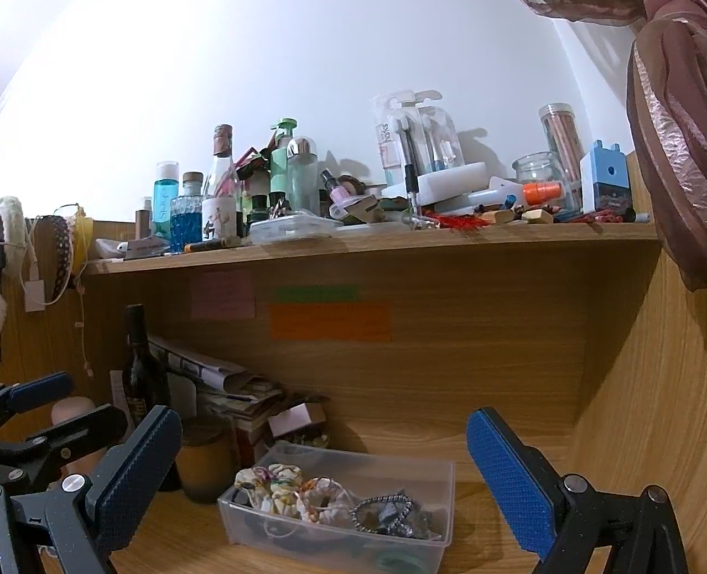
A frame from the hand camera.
Query: the point at (299, 436) vs the point at (406, 520), which is further away
Result: The point at (299, 436)
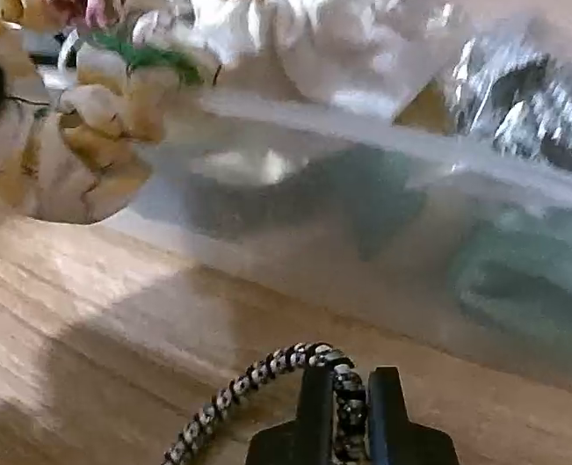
Query: the point at (493, 52) vs the point at (235, 276), which is further away
Result: The point at (235, 276)
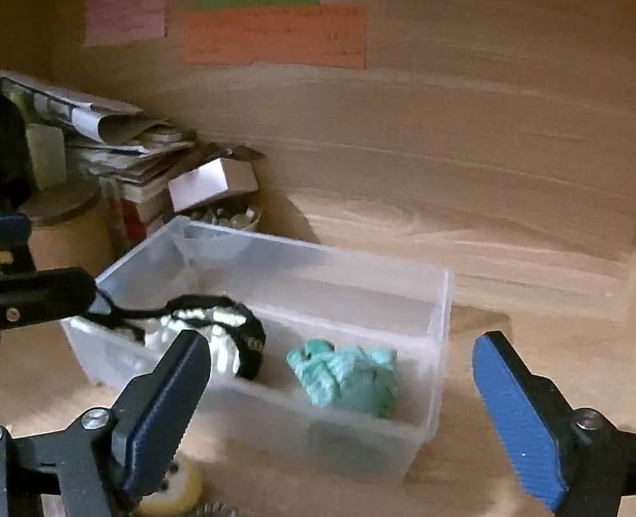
Query: the point at (263, 444) vs the point at (612, 503), which is further away
Result: The point at (263, 444)
